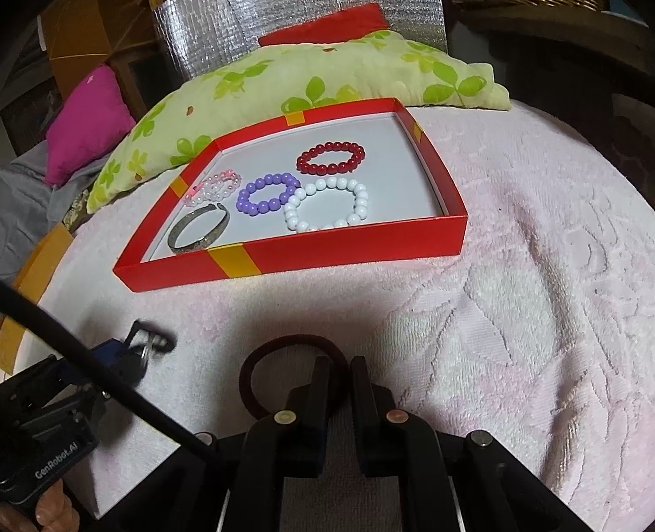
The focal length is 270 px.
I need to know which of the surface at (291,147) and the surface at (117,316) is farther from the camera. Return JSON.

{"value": "surface at (291,147)"}

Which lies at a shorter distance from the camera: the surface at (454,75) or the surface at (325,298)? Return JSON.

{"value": "surface at (325,298)"}

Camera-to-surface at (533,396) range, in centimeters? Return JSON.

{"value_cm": 8.7}

